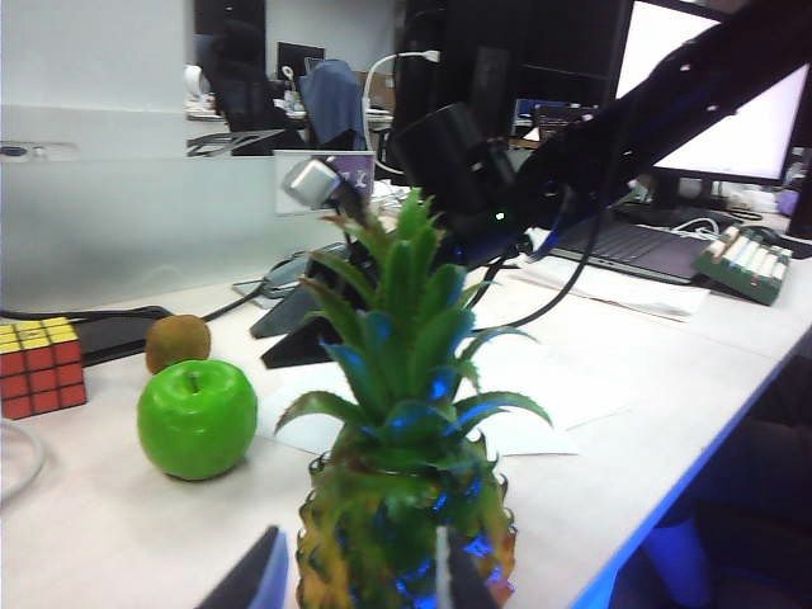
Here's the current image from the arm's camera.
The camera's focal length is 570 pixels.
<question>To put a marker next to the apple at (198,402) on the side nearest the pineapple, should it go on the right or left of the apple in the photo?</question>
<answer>right</answer>
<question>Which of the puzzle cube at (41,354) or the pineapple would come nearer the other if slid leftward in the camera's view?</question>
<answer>the pineapple</answer>
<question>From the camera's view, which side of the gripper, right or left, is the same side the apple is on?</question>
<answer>left</answer>
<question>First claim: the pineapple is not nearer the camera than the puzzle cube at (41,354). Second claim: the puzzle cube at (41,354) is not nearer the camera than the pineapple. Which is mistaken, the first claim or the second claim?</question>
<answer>the first claim</answer>
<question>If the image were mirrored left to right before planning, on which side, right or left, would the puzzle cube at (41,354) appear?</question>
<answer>right</answer>
